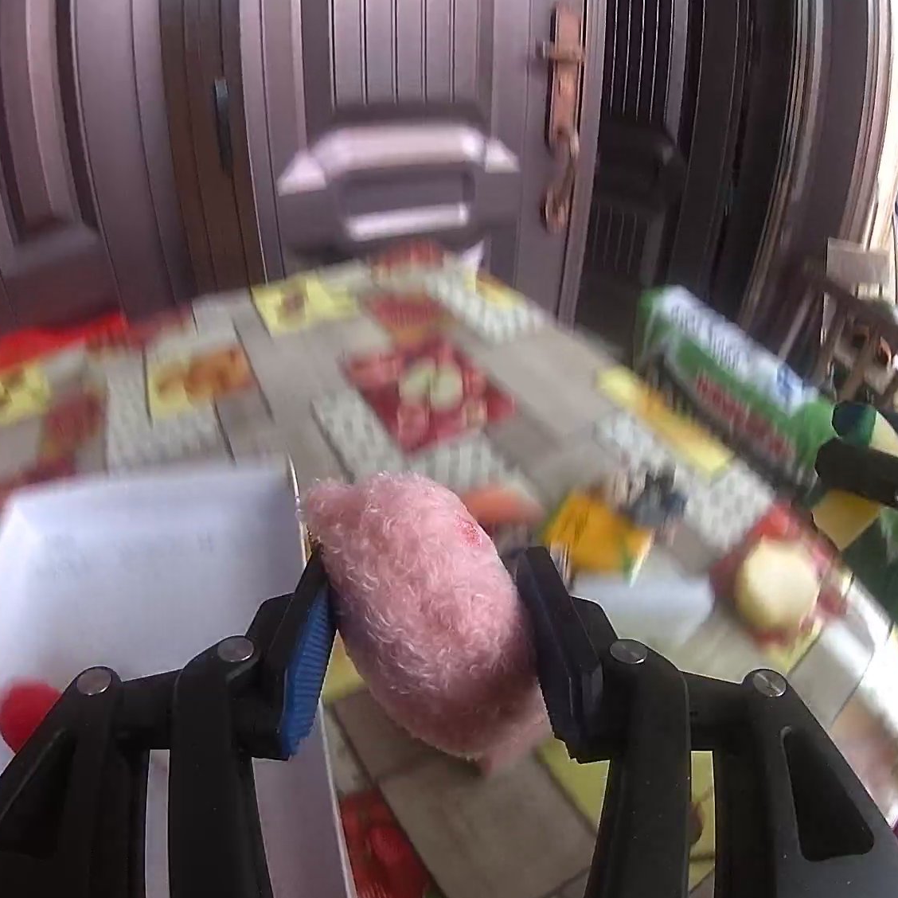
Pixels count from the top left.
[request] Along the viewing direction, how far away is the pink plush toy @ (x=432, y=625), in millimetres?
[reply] 89 mm.
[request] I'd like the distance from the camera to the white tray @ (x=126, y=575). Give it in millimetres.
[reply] 297 mm.
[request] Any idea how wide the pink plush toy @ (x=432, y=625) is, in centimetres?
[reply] 3.7 cm.
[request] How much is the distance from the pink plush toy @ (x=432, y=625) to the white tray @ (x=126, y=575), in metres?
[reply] 0.307 m.
